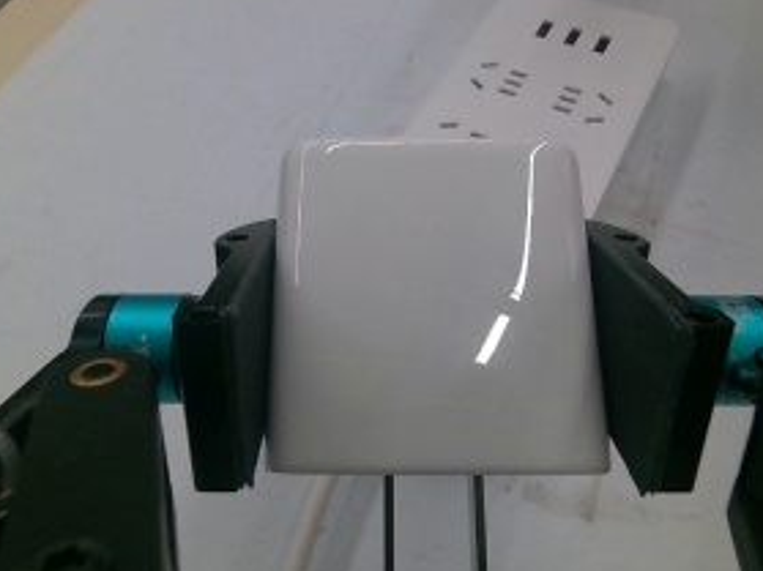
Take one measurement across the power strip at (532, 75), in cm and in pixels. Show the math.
Real size ≈ 8.4 cm
Opposite edges: (467, 47), (635, 120)
Size in the image = √((635 − 467)² + (120 − 47)²) = 183 px
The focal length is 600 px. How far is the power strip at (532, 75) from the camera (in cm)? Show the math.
Depth = focal length × real size ÷ size in the image = 600 × 8.4 ÷ 183 = 27.5 cm
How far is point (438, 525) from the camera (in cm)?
19.8
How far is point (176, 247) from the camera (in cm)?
27.1
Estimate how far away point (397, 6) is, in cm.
35.0
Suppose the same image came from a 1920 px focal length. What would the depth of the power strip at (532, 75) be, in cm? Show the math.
Depth = focal length × real size ÷ size in the image = 1920 × 8.4 ÷ 183 = 88.1 cm
